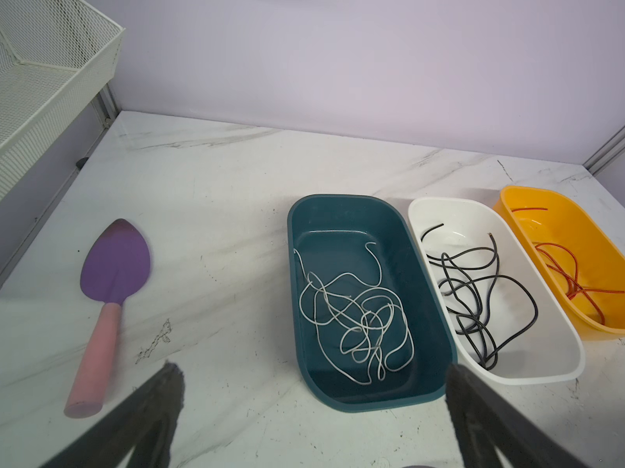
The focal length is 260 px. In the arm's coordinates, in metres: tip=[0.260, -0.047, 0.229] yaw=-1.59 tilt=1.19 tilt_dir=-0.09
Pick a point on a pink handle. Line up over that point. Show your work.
Pink handle: at (96, 357)
Where the gripper would land: (279, 442)
Offset right in the picture ≈ -0.174 m
Offset up in the picture ≈ 0.056 m
Picture right, in the arm's axes = (cos(yaw), sin(yaw)) = (cos(-1.59), sin(-1.59)) = (-0.019, -1.000)
Picture up, in the arm's axes = (-sin(yaw), cos(yaw)) = (1.000, -0.019)
Move = offset right * picture right + offset up * picture up = -0.174 * (-0.019, -1.000) + 0.056 * (1.000, -0.019) = (0.059, 0.173) m
New position = tip + move = (0.260, -0.047) + (0.059, 0.173) = (0.319, 0.126) m
Distance to move = sqrt(0.059^2 + 0.173^2) = 0.183 m
Lined up before the move (within 0.02 m)? 0.183 >= 0.02, so no
